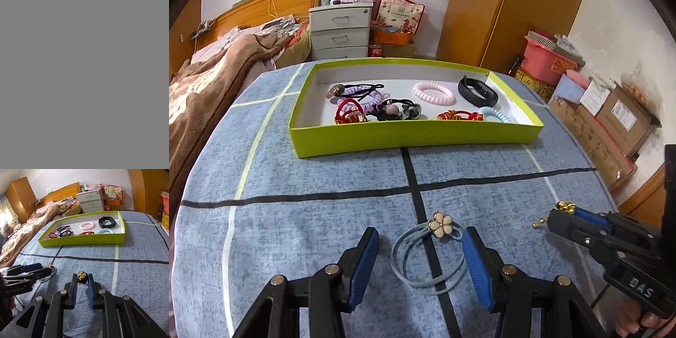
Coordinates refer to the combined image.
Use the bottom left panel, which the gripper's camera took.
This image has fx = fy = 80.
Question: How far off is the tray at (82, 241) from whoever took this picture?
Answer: around 20.3 centimeters

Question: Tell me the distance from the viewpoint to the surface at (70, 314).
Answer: around 10.3 centimeters

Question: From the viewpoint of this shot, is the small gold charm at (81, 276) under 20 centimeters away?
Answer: yes

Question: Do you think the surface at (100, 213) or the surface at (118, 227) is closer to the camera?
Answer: the surface at (118, 227)

